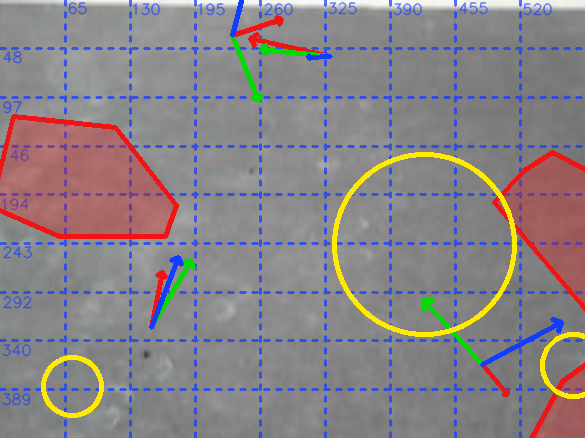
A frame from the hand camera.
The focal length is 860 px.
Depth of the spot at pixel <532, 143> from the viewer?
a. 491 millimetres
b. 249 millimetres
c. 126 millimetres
a. 491 millimetres
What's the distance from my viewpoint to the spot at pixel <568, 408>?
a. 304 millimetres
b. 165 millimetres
a. 304 millimetres
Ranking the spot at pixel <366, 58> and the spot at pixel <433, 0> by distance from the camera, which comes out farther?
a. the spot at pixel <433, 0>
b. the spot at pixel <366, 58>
a. the spot at pixel <433, 0>
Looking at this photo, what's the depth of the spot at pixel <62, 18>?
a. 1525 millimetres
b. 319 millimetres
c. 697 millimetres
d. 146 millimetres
c. 697 millimetres
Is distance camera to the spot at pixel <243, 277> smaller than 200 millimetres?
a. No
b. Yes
a. No
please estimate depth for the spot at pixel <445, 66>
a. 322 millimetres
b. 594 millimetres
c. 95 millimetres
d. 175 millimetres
b. 594 millimetres
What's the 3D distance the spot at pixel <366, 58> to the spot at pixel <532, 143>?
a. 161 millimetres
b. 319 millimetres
a. 161 millimetres
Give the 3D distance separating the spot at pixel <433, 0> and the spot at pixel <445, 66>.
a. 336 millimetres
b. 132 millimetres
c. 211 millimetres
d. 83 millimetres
b. 132 millimetres
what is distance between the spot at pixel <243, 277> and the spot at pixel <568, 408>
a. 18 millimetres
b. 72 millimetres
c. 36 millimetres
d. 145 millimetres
d. 145 millimetres
